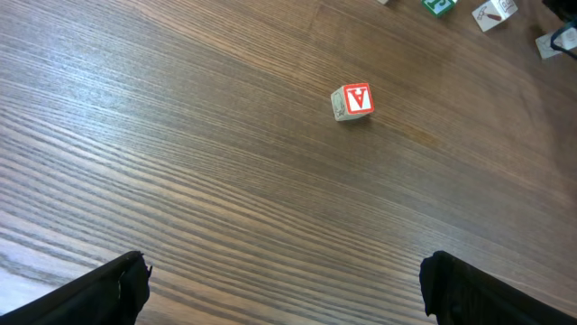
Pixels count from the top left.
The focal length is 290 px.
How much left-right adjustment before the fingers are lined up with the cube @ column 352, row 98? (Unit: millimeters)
That's 62 millimeters to the right.
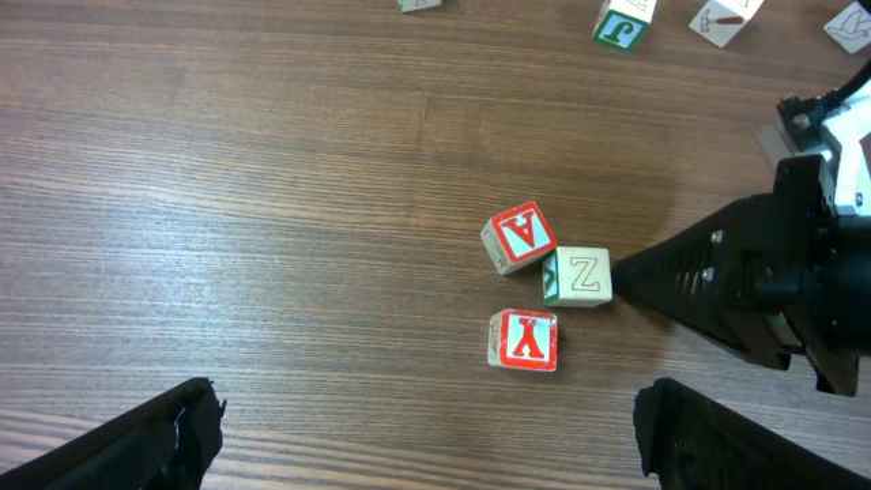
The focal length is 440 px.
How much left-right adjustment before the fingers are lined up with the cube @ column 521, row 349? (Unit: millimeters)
That's 44 millimeters to the right.
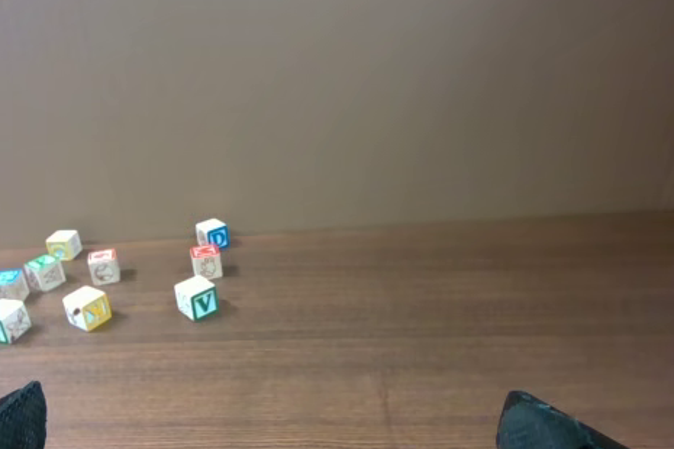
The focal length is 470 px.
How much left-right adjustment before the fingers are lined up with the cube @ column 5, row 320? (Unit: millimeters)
That's 251 millimeters to the left.
